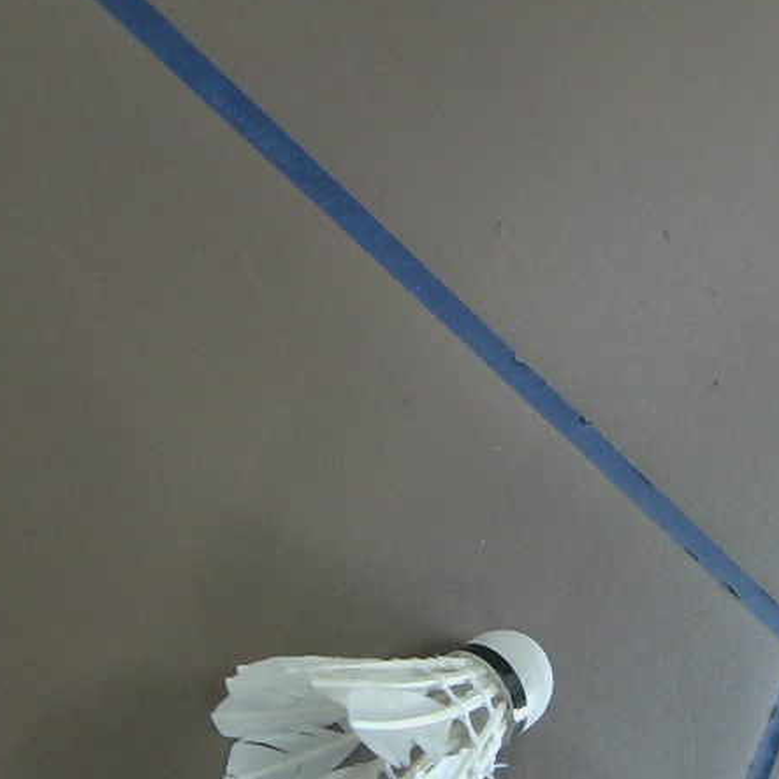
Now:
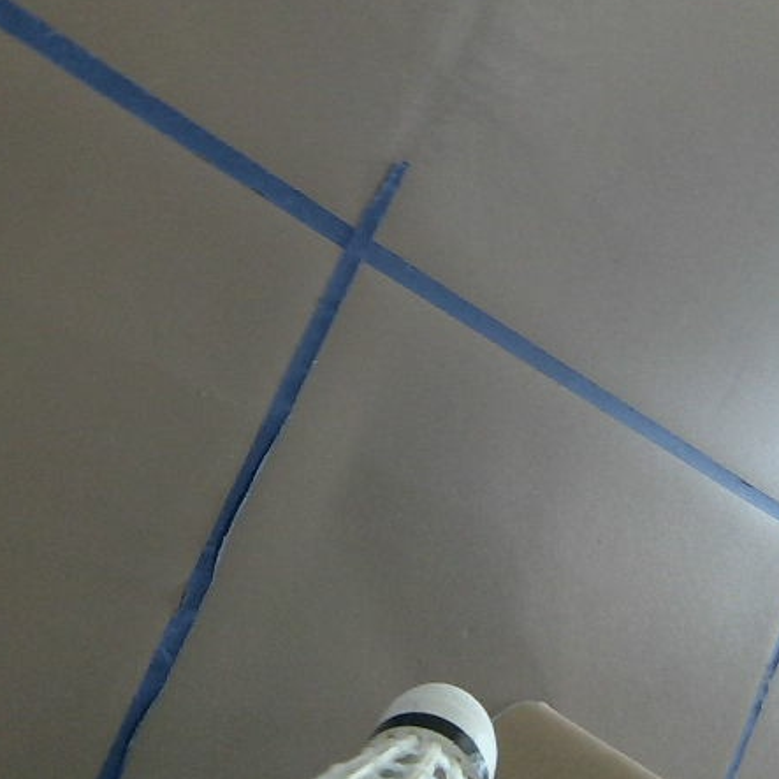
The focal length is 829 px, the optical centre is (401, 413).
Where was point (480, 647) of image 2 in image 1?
out of view
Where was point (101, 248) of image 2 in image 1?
[599, 650]
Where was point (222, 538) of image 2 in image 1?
out of view
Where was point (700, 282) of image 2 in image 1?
out of view
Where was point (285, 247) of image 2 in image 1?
[748, 650]
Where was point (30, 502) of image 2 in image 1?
out of view
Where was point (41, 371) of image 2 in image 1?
out of view
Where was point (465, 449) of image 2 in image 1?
out of view
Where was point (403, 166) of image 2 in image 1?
out of view
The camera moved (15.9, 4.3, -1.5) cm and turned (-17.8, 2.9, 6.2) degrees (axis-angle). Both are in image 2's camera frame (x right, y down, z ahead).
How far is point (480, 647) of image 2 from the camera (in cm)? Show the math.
Same point in image 1: out of view, so can't triangulate
Depth by eye ≈ 40.9 cm
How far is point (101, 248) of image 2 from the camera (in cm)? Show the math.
Same point in image 1: (599, 650)
Lens distortion: small
With the camera's turn undone = (599, 650) rotated by (17.8, -2.9, -6.2) degrees = (559, 366)
Shift in x = 559 - 101 = 458 px
Pixels from centre = 559 - 401 = 158 px
Depth = (focal length · move right - pixels from centre · move ahead) / shift = (829 · 15.9 - 158 · (-1.5)) / 458 = (13181.1 - (-237)) / 458 = 13418.1 / 458 = 29.3 cm
